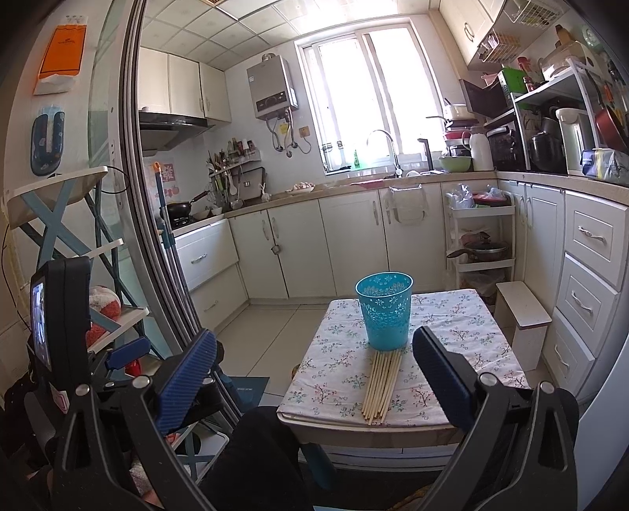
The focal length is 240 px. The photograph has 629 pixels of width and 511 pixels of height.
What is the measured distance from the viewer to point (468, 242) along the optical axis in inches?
43.07

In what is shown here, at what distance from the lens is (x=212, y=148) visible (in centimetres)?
202.5

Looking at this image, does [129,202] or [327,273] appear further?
[327,273]

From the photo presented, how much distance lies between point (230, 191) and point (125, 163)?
164.0cm

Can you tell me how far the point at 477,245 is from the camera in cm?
103.7

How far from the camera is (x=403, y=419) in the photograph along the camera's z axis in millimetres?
332

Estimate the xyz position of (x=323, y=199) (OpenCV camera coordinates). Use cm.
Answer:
(5.3, -38.4, 142.3)

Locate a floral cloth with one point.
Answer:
(452, 346)

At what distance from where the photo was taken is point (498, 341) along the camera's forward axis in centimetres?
42.0

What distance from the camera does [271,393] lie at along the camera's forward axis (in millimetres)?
979

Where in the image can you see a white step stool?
[523,315]

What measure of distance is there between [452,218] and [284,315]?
1229 millimetres

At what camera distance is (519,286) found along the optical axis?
0.833 m

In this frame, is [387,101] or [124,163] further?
[387,101]

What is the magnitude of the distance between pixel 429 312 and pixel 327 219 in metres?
0.960

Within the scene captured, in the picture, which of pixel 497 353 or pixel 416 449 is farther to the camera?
pixel 416 449

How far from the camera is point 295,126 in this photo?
5.896 ft

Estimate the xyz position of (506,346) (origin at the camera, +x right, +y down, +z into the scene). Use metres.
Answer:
(0.433, 0.187, 0.393)

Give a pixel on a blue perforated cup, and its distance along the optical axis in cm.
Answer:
[385,311], 48.5 cm

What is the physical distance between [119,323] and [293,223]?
1259 millimetres
